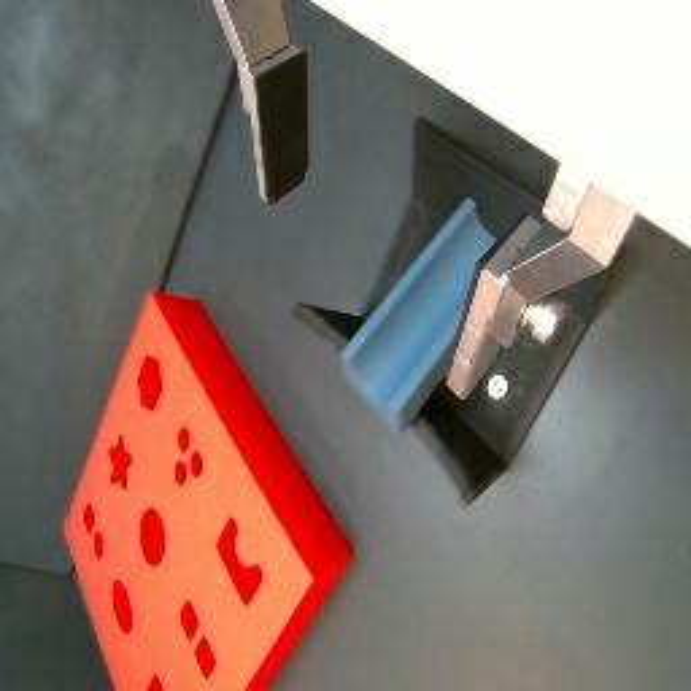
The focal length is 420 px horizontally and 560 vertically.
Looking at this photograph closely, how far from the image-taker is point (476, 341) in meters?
0.12

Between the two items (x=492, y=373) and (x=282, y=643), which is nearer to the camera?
(x=492, y=373)

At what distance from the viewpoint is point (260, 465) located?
29.8 centimetres

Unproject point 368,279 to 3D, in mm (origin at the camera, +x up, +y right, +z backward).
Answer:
(37, 22, -300)

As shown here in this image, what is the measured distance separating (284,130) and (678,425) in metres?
0.21

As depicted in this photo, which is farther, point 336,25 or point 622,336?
point 336,25

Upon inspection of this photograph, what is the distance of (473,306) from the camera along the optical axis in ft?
0.37

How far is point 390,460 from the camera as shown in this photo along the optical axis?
28.6 cm

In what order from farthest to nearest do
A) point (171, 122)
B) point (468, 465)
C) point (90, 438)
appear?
1. point (90, 438)
2. point (171, 122)
3. point (468, 465)

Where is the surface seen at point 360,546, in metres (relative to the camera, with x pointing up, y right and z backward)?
(-0.104, 0.016, -0.296)

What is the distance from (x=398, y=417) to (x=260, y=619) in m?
0.16

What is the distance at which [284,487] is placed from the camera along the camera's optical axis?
29.9cm

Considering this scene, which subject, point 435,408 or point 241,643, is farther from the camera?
point 241,643

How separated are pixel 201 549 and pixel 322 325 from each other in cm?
17.0

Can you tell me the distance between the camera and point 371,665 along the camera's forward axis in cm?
28.8

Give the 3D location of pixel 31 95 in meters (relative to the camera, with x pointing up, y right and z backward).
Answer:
(0.161, -0.261, -0.356)

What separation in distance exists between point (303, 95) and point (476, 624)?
9.36 inches

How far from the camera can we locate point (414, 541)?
27.5cm

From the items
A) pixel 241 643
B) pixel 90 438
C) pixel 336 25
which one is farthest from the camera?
pixel 90 438

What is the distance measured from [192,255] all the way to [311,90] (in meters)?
0.16

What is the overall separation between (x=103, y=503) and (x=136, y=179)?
22.8 centimetres

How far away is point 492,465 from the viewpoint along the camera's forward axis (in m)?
0.22

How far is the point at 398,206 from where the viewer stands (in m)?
0.29
